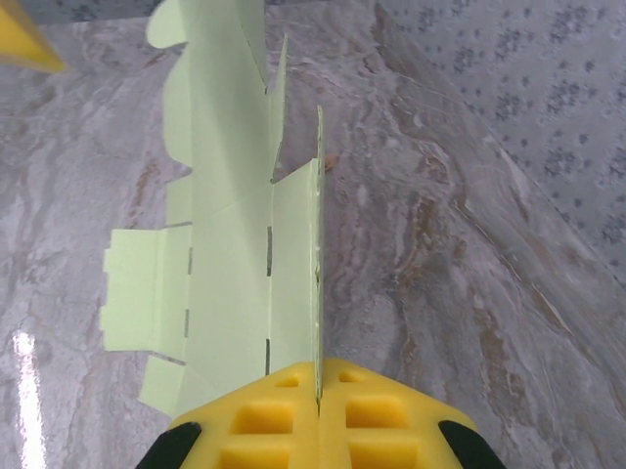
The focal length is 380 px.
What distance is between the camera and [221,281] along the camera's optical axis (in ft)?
0.666

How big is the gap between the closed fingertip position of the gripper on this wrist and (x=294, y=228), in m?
0.054

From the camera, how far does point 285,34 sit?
2.094 ft

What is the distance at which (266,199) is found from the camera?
0.160 m

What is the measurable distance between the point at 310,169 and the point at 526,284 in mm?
429

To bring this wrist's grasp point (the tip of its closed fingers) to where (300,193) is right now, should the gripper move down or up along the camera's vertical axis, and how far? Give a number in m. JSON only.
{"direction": "up", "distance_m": 0.049}

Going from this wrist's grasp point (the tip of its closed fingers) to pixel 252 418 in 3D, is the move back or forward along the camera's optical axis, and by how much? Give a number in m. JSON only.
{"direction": "back", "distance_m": 0.021}

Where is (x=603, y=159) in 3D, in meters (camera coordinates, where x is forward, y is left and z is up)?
(0.475, -0.363, 0.095)

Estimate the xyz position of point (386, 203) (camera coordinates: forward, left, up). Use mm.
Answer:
(488, -92, 40)

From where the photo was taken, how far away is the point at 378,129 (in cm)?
55.8

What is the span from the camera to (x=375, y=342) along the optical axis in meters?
0.391

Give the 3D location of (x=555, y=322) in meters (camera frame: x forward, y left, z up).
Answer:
(0.434, -0.276, -0.101)

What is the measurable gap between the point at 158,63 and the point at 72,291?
36.6 centimetres

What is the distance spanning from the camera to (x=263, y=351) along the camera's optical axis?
6.05 inches

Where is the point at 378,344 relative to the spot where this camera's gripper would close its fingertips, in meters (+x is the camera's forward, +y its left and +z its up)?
(0.298, -0.064, -0.077)

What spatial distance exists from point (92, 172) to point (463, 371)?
470 mm

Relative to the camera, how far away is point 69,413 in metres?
0.320

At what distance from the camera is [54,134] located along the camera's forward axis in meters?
0.468

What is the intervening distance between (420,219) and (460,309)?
0.121m

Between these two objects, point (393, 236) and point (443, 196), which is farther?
point (443, 196)

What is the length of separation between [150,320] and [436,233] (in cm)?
33.9

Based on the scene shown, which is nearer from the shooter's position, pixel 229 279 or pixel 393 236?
pixel 229 279

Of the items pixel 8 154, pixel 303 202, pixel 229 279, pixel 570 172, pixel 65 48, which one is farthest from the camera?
pixel 65 48

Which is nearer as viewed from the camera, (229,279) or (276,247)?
(276,247)

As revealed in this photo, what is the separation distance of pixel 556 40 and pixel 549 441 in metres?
0.474

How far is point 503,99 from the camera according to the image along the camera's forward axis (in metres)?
0.578

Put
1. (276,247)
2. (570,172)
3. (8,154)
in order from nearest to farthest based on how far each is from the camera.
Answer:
(276,247), (8,154), (570,172)
